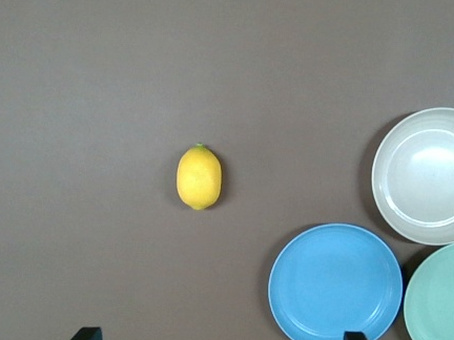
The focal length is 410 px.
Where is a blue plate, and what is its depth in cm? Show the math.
Location: (335, 279)
Opposite edges: (272, 310), (398, 264)
Apparent size = √((398 − 272)² + (310 − 264)²) = 134 px
Actual size ≈ 19.6 cm
Distance = focal length × actual size ÷ apparent size = 410 × 19.6 ÷ 134 = 60.0 cm
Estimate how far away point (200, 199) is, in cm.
56.0
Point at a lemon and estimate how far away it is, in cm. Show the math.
Location: (200, 174)
Opposite edges: (199, 144), (199, 209)
Apparent size = 209 − 144 = 65 px
Actual size ≈ 9.2 cm
Distance = focal length × actual size ÷ apparent size = 410 × 9.2 ÷ 65 = 58.0 cm
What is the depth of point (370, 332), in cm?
61.4
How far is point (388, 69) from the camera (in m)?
0.595
